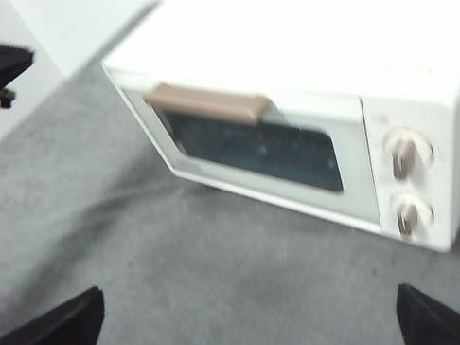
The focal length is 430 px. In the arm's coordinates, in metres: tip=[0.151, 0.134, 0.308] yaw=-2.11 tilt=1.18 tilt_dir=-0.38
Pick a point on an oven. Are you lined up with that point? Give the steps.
Oven: pixel (318, 38)
Where the gripper would land if it went straight down: below the picture
Gap right in the picture ≈ 0.033 m
Gap up in the picture ≈ 0.287 m
Picture right, in the arm's axes = (cos(yaw), sin(yaw)) = (cos(-2.11), sin(-2.11)) = (-0.513, -0.858)
Picture up, in the arm's axes = (-sin(yaw), cos(yaw)) = (0.858, -0.513)
Move = gap right × picture right + gap up × picture up = 0.033 × (-0.513, -0.858) + 0.287 × (0.858, -0.513) = (0.229, -0.176) m
Goal = tip + move = (0.151, 0.134) + (0.229, -0.176) = (0.380, -0.042) m
Distance to move = √(0.229² + (-0.176)²) = 0.289 m
Lined up (within 0.02 m)? 0.289 ≥ 0.02, so no
